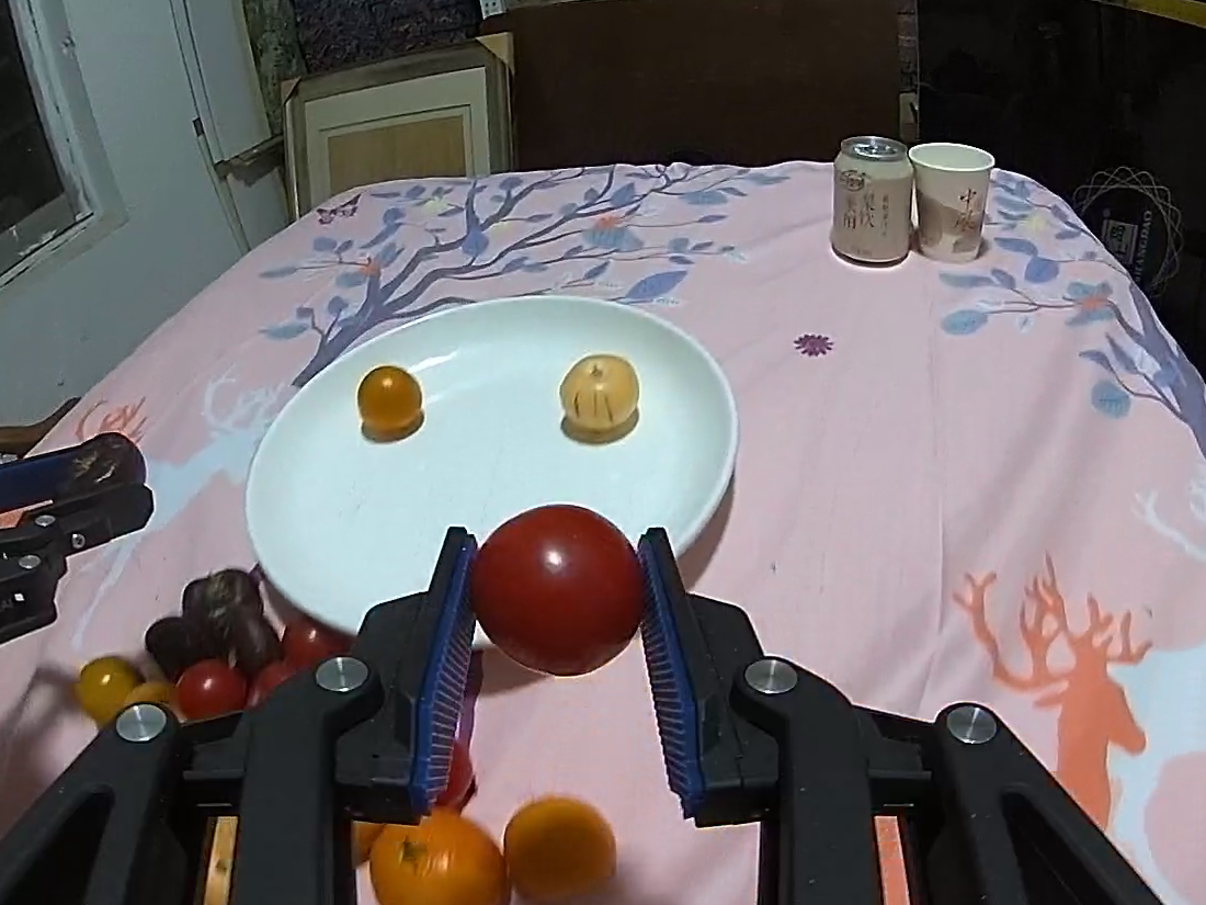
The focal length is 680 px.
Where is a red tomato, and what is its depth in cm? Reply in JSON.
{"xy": [557, 583], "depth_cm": 10.3}
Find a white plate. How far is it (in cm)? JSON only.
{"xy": [350, 519], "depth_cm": 34.0}
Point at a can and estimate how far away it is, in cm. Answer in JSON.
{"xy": [874, 177], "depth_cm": 45.0}
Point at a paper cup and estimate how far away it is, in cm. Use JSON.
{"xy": [947, 172], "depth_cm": 43.3}
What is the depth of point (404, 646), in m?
0.085
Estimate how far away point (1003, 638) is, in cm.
21.8
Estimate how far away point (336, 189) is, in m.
1.599
